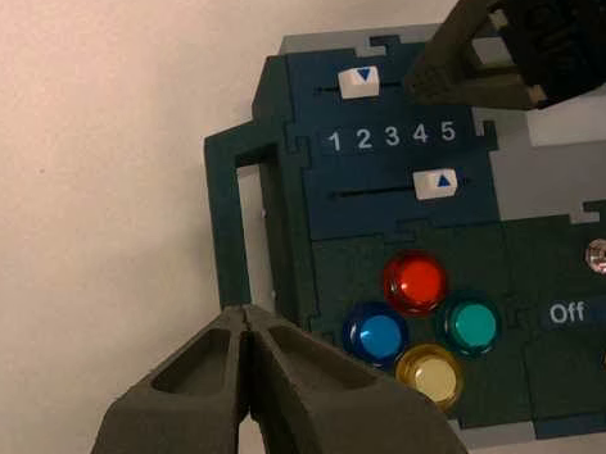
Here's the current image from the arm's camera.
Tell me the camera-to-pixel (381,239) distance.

Looks like 292 millimetres.

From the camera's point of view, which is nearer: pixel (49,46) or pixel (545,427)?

I'd say pixel (545,427).

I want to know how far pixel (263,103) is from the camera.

It's about 318 millimetres away.

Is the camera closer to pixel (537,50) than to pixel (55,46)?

yes

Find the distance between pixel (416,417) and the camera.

Looks like 83 millimetres.

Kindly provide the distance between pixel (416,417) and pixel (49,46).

That's roughly 366 millimetres.

